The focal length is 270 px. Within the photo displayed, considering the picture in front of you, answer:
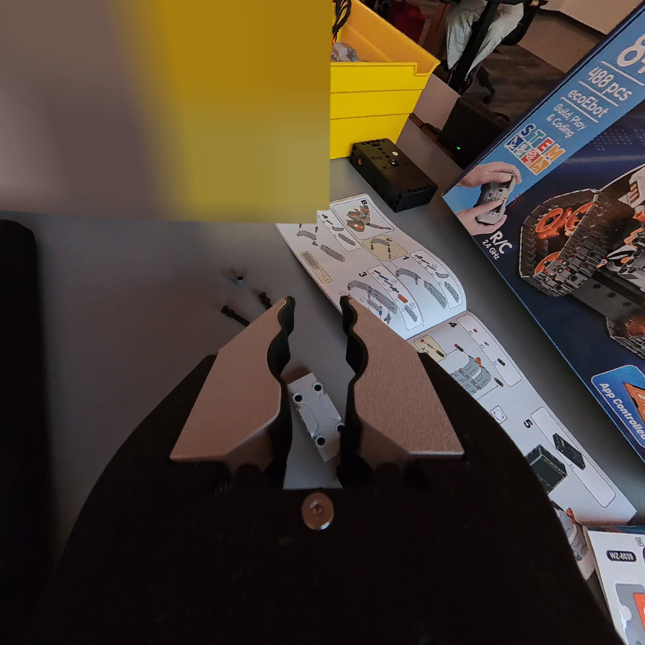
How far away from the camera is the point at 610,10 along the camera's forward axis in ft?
14.28

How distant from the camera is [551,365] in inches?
9.68

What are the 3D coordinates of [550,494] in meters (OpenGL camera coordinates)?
(0.161, -0.121, -0.191)

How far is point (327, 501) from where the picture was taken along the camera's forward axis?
52 millimetres

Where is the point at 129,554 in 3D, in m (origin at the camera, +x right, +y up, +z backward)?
(-0.032, -0.038, -0.045)

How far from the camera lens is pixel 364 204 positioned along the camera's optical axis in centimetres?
31.8

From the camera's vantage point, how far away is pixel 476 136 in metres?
0.38

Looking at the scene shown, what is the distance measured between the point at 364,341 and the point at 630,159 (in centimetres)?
26.4

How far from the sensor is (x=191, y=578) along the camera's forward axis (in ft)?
0.14

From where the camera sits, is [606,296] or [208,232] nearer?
[606,296]

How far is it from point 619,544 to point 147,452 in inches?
11.15

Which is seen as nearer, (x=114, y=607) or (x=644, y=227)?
(x=114, y=607)

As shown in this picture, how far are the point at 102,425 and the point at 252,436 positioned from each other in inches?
6.38

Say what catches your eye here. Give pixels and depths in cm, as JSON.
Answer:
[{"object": "grey table", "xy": [146, 314], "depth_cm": 21.0}, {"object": "glossy cardboard box", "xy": [558, 181], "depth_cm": 22.8}, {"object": "paper booklet", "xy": [391, 279], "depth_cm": 24.7}]

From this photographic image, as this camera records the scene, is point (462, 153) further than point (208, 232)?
Yes

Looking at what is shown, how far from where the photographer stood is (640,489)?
203 mm

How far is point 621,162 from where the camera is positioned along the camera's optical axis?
202mm
